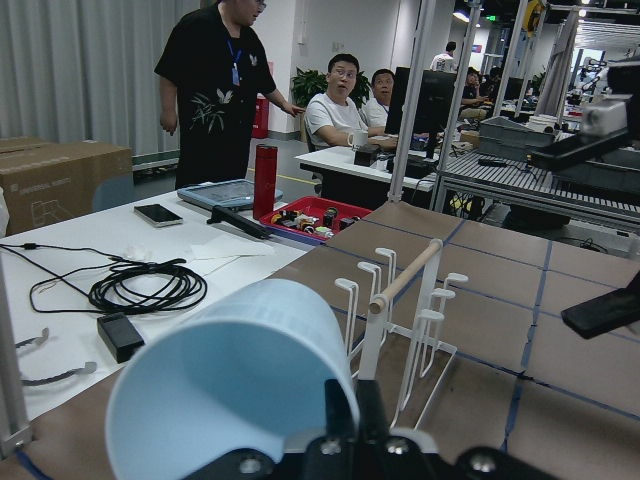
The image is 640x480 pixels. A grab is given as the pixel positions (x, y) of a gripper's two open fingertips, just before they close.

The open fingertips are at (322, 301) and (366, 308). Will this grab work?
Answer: Yes

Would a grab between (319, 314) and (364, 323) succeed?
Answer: No

